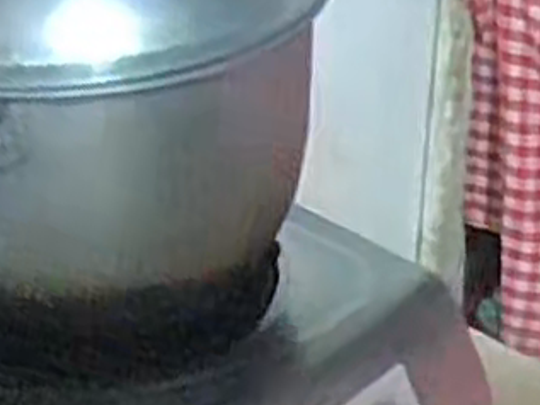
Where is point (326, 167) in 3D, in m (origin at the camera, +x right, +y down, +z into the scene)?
(0.070, -0.043, 1.469)

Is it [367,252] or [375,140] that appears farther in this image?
[375,140]

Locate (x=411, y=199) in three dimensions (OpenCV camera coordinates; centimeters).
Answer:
(17.7, -0.3, 147.4)

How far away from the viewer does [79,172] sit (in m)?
0.61

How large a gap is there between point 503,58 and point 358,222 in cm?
29.4

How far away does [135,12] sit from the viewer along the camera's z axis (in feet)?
2.06

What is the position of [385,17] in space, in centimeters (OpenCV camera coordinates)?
(13.6, -21.5, 138.4)

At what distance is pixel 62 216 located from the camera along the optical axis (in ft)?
2.07

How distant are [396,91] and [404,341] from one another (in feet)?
2.20

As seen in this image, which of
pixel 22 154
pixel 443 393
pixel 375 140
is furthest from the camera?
pixel 375 140

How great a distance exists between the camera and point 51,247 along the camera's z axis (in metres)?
0.65

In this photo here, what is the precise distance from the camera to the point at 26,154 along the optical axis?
595 mm

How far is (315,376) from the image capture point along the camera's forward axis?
2.610 ft

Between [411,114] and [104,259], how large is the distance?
83.1cm

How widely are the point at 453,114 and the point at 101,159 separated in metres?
0.89

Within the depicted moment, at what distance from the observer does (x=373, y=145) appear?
145.5 centimetres

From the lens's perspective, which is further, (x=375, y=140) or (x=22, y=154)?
(x=375, y=140)

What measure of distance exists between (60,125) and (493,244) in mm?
930

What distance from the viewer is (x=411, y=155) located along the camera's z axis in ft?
4.78

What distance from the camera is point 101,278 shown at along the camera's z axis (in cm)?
66.9

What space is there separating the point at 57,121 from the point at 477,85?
2.889 feet

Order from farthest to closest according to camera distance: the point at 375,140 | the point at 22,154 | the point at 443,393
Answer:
the point at 375,140
the point at 443,393
the point at 22,154
